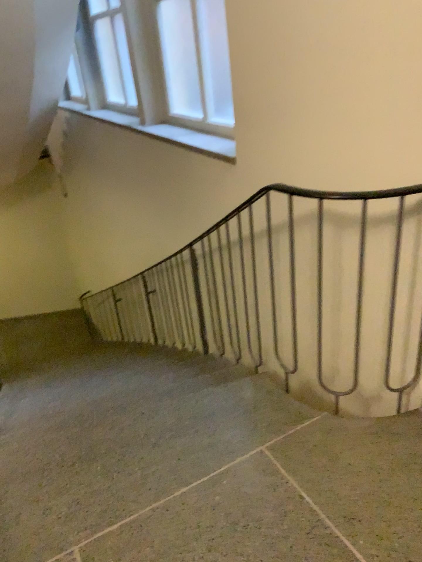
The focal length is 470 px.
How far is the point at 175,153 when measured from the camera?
344 cm

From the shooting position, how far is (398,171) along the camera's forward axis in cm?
166

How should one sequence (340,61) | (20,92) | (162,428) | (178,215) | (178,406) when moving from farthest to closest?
1. (20,92)
2. (178,215)
3. (178,406)
4. (162,428)
5. (340,61)

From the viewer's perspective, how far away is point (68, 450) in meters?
1.86

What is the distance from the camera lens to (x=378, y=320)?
1.96m

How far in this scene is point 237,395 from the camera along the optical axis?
207 cm

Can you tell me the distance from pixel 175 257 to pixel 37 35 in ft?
6.65

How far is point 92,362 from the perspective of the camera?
4.52 meters

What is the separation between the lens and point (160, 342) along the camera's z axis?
4531 mm

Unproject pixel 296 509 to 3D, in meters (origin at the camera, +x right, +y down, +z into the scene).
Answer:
(0.28, 0.76, 1.53)

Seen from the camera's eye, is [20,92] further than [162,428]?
Yes

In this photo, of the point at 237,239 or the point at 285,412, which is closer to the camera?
the point at 285,412

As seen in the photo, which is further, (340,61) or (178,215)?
(178,215)

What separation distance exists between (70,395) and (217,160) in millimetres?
1744

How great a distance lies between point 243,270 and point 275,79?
3.80 feet

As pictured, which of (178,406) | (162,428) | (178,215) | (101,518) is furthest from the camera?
(178,215)

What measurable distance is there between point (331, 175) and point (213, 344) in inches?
75.8

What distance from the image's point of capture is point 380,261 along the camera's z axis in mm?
1869

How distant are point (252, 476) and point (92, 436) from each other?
67cm

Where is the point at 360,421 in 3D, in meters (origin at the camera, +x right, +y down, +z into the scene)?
(0.60, 0.58, 1.86)

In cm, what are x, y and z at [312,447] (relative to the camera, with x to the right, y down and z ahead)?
(38, 64, 174)

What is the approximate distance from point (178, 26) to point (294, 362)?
2.49m

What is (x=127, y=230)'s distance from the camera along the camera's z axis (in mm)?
4750
